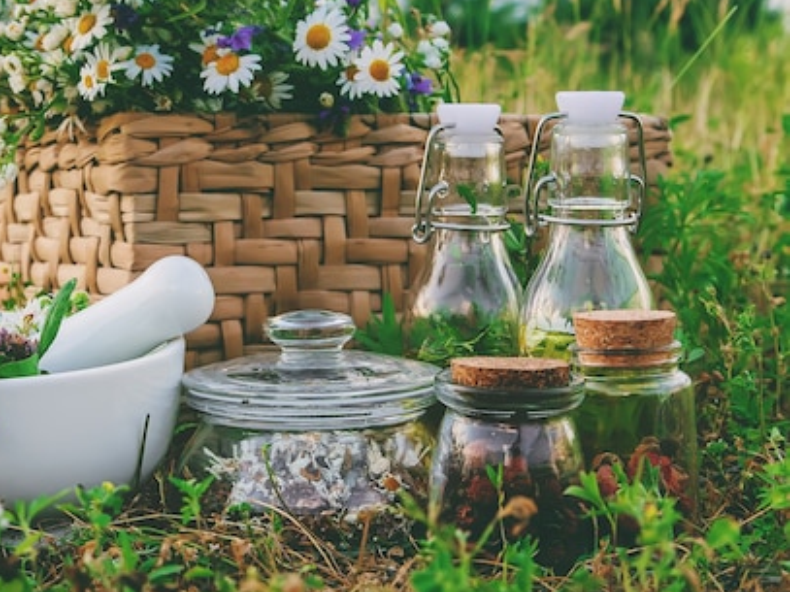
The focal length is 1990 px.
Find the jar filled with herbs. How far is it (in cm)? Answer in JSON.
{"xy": [313, 426], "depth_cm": 79.5}
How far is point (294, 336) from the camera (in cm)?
82.4
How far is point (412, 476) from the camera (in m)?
0.796
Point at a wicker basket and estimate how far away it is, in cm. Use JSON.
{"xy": [233, 212], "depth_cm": 91.0}
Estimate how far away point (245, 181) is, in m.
0.909
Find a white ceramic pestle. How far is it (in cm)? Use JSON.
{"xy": [134, 317], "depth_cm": 83.7}
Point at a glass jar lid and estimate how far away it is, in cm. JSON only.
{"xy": [311, 381], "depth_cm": 80.8}
